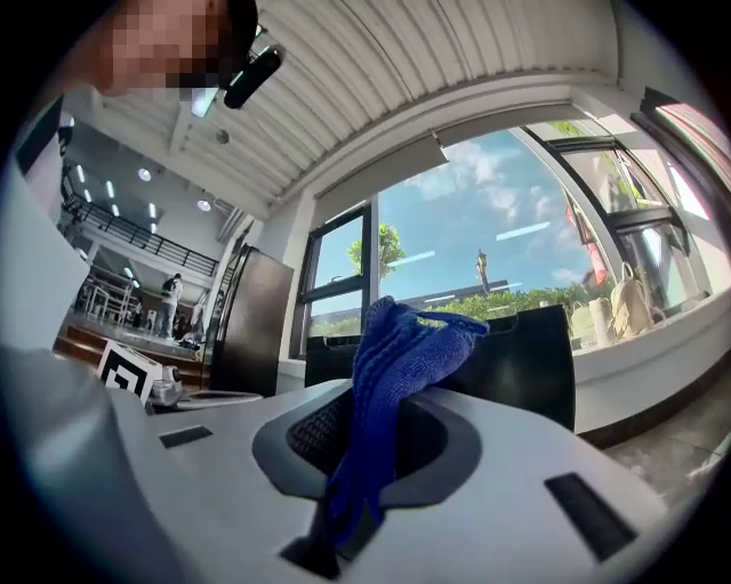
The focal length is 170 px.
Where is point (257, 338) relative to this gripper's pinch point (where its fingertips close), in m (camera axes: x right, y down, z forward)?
(-0.671, 0.215, 0.803)

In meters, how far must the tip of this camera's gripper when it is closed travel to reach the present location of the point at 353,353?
0.15

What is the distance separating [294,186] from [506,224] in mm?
2667

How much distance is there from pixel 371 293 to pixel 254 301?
788 mm

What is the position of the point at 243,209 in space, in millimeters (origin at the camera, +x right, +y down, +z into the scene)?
(-2191, -1461, 2411)

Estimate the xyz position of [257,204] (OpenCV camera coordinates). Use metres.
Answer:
(-1.998, -1.574, 2.529)

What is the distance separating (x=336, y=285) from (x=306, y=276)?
52.6 centimetres

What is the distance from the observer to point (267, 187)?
2.36 metres

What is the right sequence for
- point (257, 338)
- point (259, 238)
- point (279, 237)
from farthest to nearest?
point (259, 238), point (279, 237), point (257, 338)

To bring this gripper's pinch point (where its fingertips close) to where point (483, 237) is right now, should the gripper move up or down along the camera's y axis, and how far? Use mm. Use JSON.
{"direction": "up", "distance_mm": 424}

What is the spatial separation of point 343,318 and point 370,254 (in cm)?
59.1

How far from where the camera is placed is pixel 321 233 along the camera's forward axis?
2001mm

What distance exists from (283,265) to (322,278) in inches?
25.91

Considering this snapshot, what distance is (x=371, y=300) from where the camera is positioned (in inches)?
48.82

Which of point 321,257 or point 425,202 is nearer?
point 425,202

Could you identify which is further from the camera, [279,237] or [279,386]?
[279,237]

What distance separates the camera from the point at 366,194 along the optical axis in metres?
1.63

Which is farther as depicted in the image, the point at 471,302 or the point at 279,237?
the point at 279,237

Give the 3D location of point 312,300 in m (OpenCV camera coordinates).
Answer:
(-0.612, 0.074, 1.758)

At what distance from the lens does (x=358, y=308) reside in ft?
4.63

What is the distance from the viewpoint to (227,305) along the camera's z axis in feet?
2.64

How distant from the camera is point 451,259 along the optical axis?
1.08 metres

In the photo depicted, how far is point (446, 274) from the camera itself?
3.524 feet

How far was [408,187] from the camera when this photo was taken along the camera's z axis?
1436 mm

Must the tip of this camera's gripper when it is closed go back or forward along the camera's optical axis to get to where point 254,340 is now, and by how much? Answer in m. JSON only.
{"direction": "forward", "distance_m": 0.783}

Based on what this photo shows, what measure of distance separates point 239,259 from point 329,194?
1651mm

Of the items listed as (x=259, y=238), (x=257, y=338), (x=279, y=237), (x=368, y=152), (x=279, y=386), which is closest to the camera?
(x=257, y=338)
